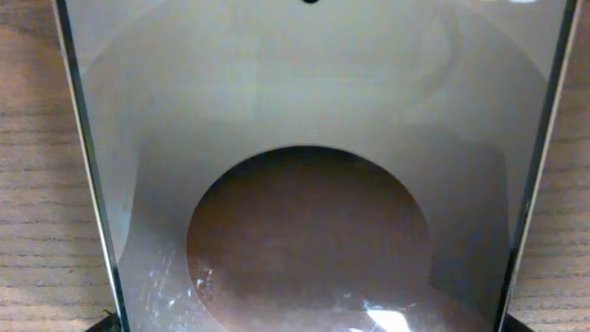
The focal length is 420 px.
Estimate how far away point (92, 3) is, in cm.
6.5
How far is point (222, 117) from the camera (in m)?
0.072
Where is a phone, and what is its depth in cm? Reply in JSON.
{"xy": [316, 97], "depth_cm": 7.0}
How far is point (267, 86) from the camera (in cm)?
7.0
